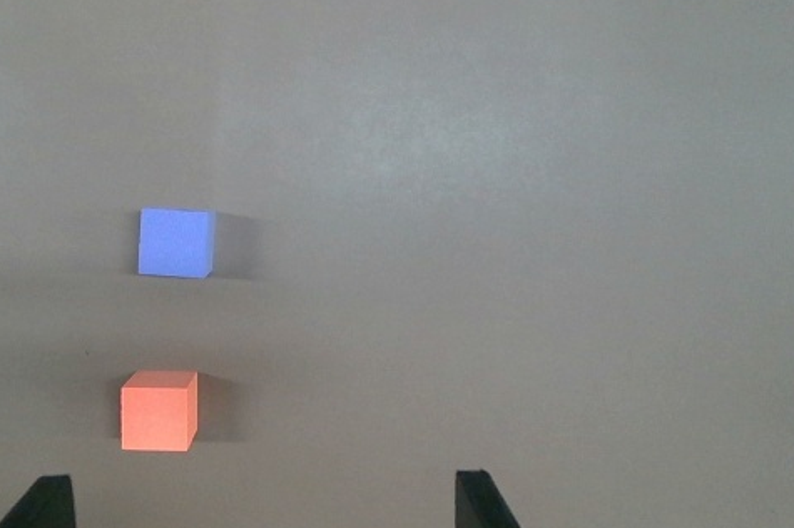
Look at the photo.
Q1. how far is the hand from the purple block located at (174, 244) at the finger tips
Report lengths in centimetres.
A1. 43.4cm away.

